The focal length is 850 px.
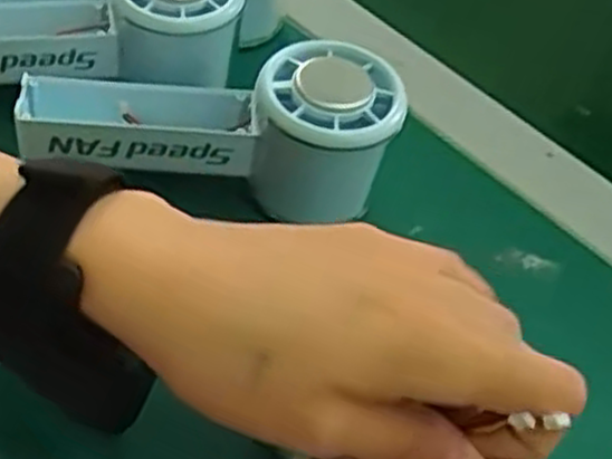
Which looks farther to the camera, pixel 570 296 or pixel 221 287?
pixel 570 296

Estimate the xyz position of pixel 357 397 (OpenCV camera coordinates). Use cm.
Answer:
(1.2, 4.2, 21.9)

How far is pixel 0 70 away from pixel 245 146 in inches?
4.64

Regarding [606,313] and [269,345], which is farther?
[606,313]

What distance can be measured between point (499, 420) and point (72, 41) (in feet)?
0.782

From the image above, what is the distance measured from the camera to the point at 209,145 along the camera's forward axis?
33.8 cm

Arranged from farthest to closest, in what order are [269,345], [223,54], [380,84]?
[223,54], [380,84], [269,345]

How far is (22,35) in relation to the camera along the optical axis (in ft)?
1.176

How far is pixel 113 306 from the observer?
8.76 inches

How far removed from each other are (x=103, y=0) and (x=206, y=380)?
213 millimetres

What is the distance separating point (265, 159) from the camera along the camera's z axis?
342mm

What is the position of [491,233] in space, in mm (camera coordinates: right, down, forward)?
(79, 2, 386)

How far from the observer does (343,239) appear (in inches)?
9.90

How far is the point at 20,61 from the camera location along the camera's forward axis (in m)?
0.360

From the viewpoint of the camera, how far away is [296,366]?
216mm

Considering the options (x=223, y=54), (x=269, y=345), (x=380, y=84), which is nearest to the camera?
(x=269, y=345)

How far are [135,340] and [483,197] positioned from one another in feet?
0.691

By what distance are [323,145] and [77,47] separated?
0.401ft

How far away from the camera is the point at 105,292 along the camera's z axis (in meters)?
0.222

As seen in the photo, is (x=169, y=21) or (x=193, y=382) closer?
(x=193, y=382)

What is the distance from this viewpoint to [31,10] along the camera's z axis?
370 millimetres

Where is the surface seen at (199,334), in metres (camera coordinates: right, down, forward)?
(-0.028, 0.027, 0.220)
